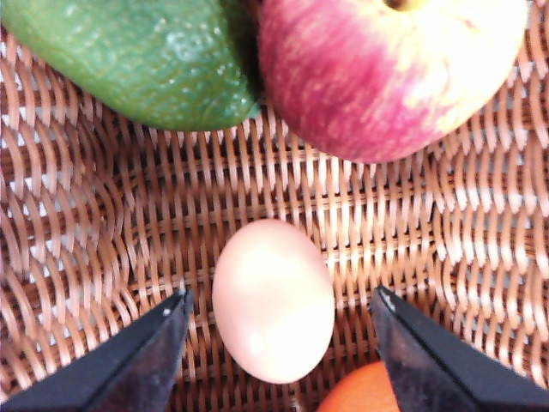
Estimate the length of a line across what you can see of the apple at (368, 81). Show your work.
True span: about 6.4 cm
Endpoints: (264, 81), (503, 81)
Span in pixels = 503 - 264 = 239 px
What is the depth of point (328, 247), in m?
0.166
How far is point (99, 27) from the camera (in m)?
0.099
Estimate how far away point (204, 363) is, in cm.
16.9
